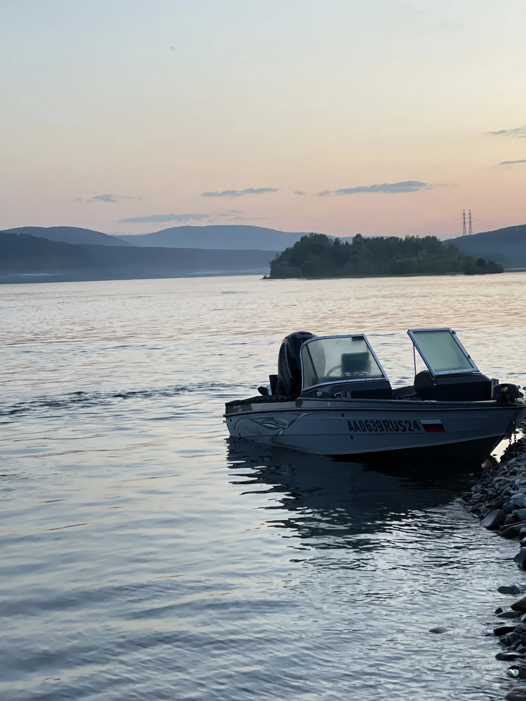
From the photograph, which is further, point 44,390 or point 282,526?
point 44,390

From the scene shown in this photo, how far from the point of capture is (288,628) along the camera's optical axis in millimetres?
8883

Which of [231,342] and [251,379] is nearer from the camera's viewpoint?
[251,379]

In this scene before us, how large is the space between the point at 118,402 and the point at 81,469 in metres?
9.87

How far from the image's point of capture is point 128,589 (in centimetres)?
1021

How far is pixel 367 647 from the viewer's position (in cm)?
829

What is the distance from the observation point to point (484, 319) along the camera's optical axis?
63907mm

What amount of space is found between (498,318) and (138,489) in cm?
5229

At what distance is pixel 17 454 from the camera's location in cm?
1908

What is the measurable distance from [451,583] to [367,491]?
5205 millimetres

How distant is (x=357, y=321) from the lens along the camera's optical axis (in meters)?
66.3

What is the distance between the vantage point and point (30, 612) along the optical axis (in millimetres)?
9520

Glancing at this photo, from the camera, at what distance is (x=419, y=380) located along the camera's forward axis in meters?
16.7

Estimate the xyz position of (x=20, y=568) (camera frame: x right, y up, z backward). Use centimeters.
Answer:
(-289, -260, -1110)

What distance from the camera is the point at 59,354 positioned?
43800 millimetres

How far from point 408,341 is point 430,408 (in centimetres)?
2929

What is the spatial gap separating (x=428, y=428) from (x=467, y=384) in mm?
1172

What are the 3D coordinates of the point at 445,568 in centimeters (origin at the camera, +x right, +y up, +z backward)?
(210, -250, -1068)

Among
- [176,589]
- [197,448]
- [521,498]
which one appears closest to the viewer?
[176,589]

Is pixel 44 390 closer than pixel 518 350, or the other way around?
pixel 44 390

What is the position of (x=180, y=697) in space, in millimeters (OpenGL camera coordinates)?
(-663, -2778, -7453)

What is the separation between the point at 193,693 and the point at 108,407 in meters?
19.0

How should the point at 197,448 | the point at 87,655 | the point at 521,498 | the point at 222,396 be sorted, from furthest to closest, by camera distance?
the point at 222,396, the point at 197,448, the point at 521,498, the point at 87,655
